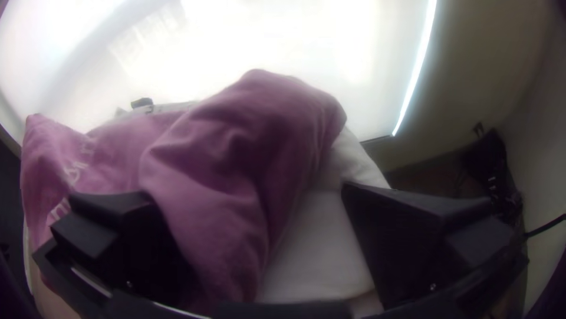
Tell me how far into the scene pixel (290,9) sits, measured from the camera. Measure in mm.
About 260 mm
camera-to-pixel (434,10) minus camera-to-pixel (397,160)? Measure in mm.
About -499 mm
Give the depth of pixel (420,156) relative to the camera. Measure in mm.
About 764 mm
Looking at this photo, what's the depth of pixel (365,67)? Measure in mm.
About 363 mm
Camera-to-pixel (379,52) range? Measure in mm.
About 335 mm
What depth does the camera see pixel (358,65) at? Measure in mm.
About 359 mm
